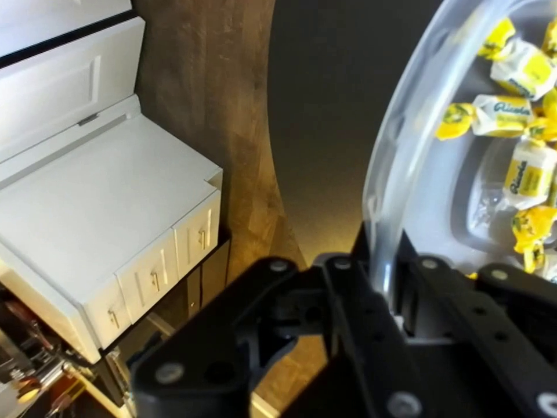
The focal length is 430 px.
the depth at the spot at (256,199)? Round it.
6 feet
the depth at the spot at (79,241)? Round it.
5 feet
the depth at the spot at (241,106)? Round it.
5 feet
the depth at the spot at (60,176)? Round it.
5 feet
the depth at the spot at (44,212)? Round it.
5 feet
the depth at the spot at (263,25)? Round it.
4 feet
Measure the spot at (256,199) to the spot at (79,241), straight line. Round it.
2 feet
